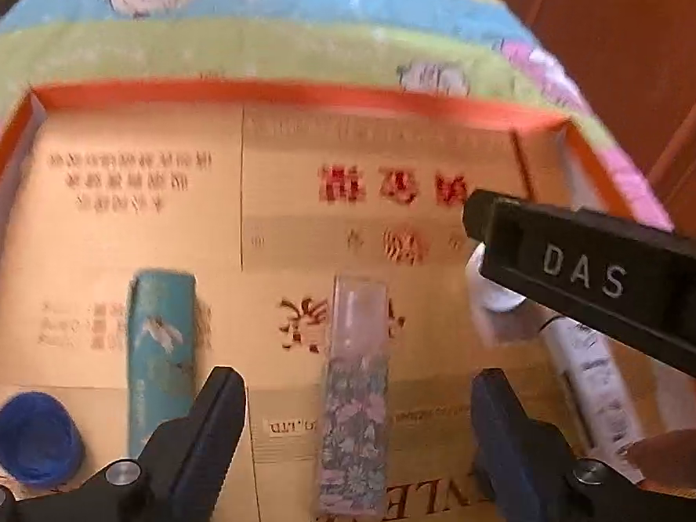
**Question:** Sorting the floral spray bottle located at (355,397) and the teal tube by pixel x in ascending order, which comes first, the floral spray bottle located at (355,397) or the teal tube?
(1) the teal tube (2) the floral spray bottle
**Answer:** 1

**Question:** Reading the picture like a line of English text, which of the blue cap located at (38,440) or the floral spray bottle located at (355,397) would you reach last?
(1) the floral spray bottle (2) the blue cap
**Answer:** 1

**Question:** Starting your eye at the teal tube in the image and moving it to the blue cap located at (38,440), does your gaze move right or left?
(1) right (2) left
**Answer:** 2

